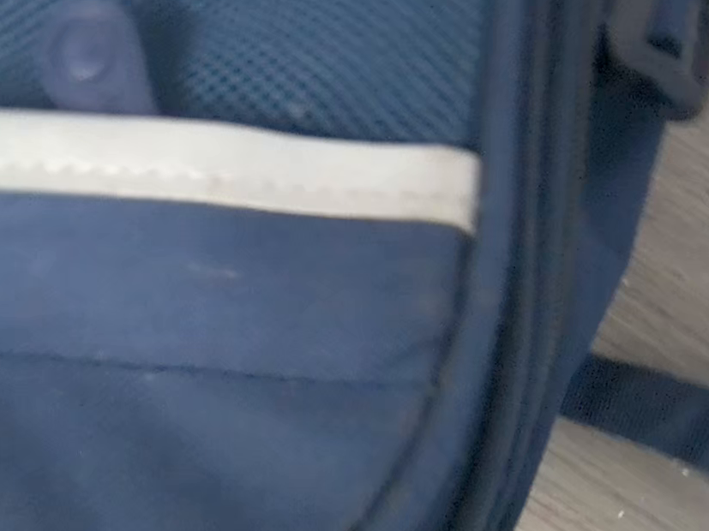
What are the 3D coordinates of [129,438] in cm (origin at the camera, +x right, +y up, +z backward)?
(-2.6, -1.8, -6.0)

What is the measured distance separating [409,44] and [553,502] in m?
0.179

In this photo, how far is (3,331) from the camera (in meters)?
0.058

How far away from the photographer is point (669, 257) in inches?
8.71

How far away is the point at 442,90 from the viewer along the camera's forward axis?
7.2cm

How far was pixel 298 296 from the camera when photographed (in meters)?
0.065

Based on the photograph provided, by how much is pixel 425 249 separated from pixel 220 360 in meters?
0.026

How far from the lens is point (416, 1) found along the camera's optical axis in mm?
73

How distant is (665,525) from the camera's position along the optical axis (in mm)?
212

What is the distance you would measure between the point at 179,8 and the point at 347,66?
0.020 meters

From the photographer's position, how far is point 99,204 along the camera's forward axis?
0.060m

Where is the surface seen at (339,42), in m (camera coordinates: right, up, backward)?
(-0.003, 0.023, -0.070)

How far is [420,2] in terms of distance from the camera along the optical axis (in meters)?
0.073

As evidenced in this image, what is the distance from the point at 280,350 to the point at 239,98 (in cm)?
2.7

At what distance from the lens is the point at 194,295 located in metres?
0.062

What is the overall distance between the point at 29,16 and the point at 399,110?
4.3 cm

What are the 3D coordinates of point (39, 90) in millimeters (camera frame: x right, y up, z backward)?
(-36, 19, -62)
